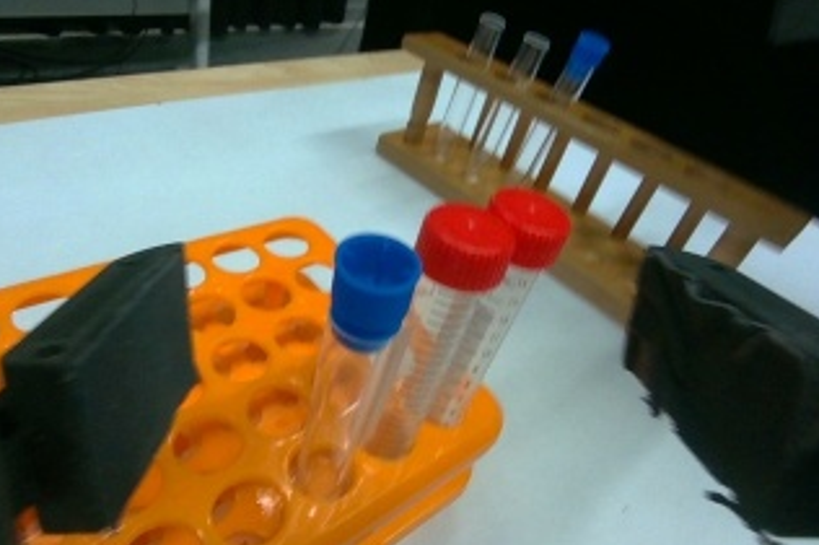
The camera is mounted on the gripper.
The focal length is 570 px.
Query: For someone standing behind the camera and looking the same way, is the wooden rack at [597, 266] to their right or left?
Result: Right.
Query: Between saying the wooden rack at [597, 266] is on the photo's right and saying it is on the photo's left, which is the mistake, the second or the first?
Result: The second.
